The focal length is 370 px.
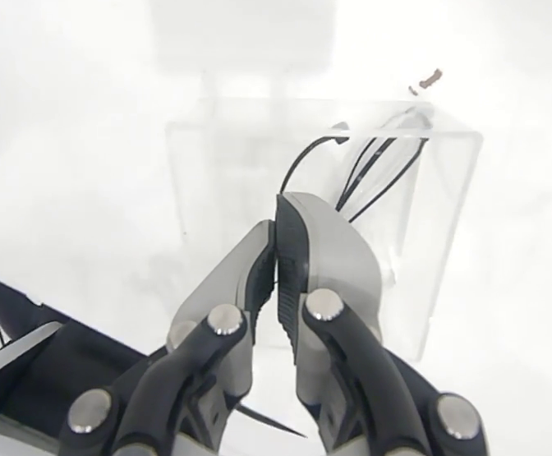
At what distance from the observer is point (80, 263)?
0.639 feet

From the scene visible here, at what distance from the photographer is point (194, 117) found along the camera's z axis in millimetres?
150

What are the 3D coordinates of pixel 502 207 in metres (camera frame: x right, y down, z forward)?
(0.097, -0.009, 0.157)

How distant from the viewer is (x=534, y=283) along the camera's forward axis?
0.173 m

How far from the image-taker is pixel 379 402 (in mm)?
69

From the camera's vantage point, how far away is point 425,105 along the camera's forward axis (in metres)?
0.139

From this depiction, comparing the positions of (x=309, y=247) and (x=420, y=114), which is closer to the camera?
(x=309, y=247)

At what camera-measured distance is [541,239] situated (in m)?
0.162

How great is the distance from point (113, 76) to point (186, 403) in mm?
130

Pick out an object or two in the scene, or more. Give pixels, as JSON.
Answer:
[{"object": "clear box", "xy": [444, 237]}]

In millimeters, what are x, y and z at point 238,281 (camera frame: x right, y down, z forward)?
(-10, 14, 102)

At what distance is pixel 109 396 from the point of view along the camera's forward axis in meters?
0.075

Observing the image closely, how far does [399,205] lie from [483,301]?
69mm

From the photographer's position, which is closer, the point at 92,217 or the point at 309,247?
the point at 309,247

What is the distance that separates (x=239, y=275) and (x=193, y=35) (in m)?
0.094

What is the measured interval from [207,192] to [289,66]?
6.5 centimetres

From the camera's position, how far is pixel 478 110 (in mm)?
138

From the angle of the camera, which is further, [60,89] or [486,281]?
[486,281]
